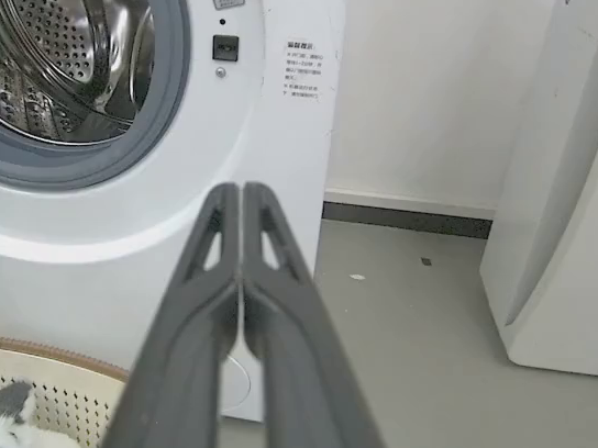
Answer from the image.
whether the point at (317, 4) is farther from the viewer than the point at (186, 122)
no

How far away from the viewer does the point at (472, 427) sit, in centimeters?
75.2

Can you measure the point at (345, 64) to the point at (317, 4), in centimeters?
54.2

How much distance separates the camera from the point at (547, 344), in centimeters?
80.3

